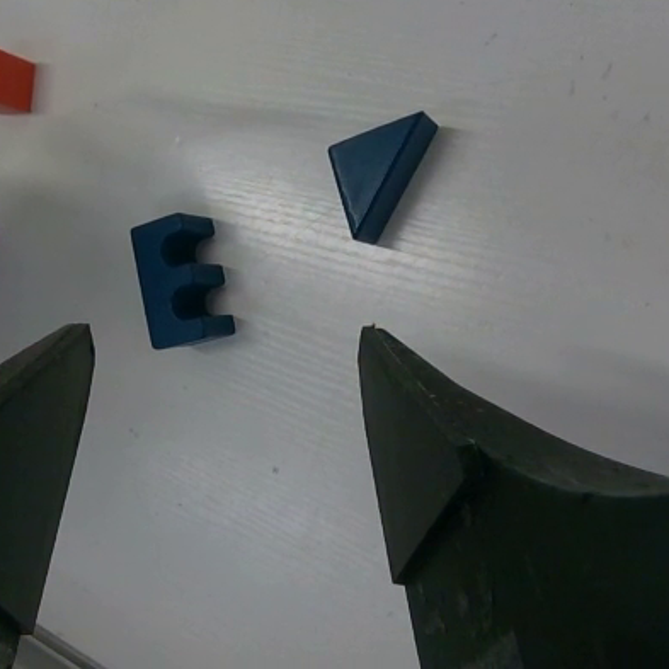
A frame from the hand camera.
Q1. Which side of the blue triangle needs a block so the blue block at (x=174, y=285) can't slide sideways into it, right or left, from the camera's view?
A1. Left.

Q2. Using column numbers that increase to the right, is the column of the blue triangle the bigger number compared with the blue block at (x=174, y=285)?
A2. Yes.

Q3. When a scanner sweeps this picture from top to bottom, does it reach the blue triangle later than the blue block at (x=174, y=285)?
A3. No.

